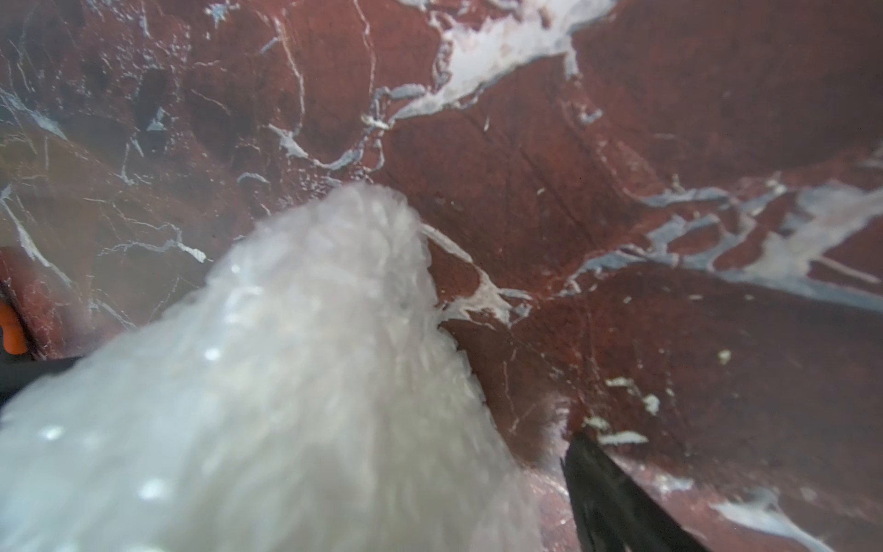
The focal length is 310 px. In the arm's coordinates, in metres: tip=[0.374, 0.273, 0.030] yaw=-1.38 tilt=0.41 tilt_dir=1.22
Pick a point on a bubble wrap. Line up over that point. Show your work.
Bubble wrap: at (299, 461)
Where the gripper would land: (457, 403)
Error right in the picture ≈ -0.018 m
Error up in the picture ≈ 0.021 m (as if seen from straight overhead; perspective puts the point's pixel below the landing spot)
Picture right, in the arm's axes = (cos(yaw), sin(yaw)) = (cos(-1.38), sin(-1.38)) = (0.190, -0.982)
Picture up, in the arm's axes = (-sin(yaw), cos(yaw)) = (0.982, 0.190)
Move = error right × picture right + error up × picture up = -0.018 × (0.190, -0.982) + 0.021 × (0.982, 0.190) = (0.017, 0.022) m
Goal = tip + move = (0.374, 0.273) + (0.017, 0.022) = (0.391, 0.295) m
Length of the move = √(0.017² + 0.022²) = 0.028 m
Lined up before moving (within 0.02 m)? 0.028 ≥ 0.02, so no
